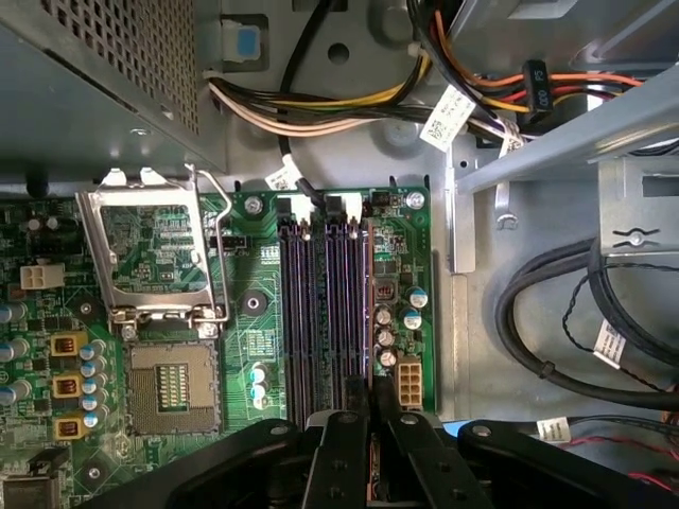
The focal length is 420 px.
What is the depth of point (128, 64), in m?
0.101
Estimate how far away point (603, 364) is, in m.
0.204
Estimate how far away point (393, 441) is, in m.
0.106
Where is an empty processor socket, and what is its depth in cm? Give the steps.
Pixel: (169, 382)
Endpoints: (129, 390), (217, 387)
Apparent span = √((217 − 129)² + (390 − 387)²) = 88 px
Physical span ≈ 3.9 cm
Distance = focal length × physical span / apparent span = 420 × 3.9 / 88 = 18.6 cm
